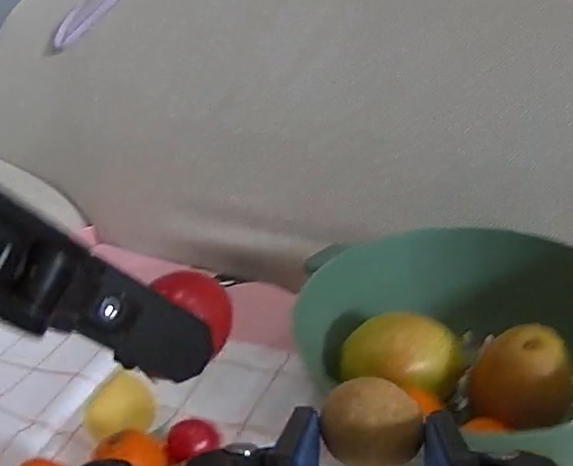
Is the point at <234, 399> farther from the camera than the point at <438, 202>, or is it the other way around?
point at <438, 202>
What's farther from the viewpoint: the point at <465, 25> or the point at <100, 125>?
point at <100, 125>
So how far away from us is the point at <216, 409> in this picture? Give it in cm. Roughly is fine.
36
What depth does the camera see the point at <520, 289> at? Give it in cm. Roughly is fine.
37
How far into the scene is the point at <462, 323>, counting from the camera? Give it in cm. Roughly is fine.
39
